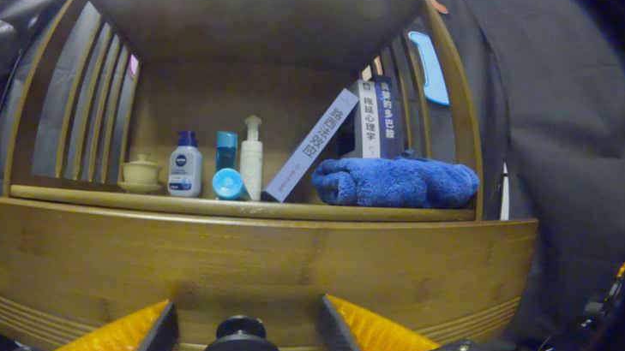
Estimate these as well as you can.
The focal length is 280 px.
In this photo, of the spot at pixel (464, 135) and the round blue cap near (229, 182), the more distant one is the spot at pixel (464, 135).
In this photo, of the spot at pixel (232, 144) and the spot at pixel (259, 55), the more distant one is the spot at pixel (259, 55).
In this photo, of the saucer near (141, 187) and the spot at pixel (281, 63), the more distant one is the spot at pixel (281, 63).
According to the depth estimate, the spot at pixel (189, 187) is 462 millimeters from the camera.
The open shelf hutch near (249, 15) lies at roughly 428 millimeters from the camera.
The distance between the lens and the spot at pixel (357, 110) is 484 millimeters.
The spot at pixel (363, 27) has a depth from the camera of 471 millimeters.
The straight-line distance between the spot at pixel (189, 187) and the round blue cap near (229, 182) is 243 millimeters.
